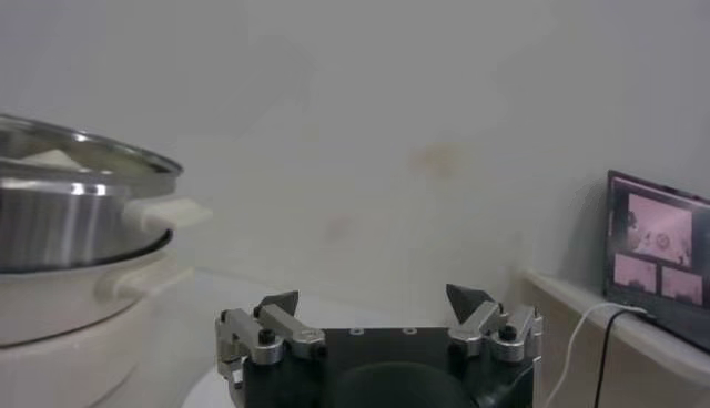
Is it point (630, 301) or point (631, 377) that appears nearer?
point (631, 377)

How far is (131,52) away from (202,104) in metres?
0.145

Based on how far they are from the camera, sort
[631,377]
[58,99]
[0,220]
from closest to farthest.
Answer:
[0,220], [631,377], [58,99]

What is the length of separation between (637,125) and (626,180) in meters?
0.120

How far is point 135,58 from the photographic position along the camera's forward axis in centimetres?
63.6

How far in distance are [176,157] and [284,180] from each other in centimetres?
19.8

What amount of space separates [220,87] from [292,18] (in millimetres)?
178

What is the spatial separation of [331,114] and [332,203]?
0.538 feet

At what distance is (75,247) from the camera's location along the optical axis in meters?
0.260

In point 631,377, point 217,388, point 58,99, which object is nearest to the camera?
point 217,388

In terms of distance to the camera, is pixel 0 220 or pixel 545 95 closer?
pixel 0 220

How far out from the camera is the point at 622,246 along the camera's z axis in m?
0.712

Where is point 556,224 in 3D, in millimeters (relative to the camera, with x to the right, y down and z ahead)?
(417, 29, 763)

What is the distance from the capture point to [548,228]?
0.761 m

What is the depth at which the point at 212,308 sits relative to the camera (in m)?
0.552

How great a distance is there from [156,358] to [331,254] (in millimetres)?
353

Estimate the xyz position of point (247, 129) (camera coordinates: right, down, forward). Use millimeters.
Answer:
(-203, -151, 675)

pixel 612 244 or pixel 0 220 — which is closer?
pixel 0 220

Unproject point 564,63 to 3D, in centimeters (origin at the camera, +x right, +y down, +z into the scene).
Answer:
(40.8, -29.1, 71.6)

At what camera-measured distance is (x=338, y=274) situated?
28.02 inches

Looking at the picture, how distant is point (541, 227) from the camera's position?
759 millimetres

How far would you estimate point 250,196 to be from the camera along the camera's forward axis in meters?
0.676

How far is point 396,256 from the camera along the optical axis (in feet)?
2.369
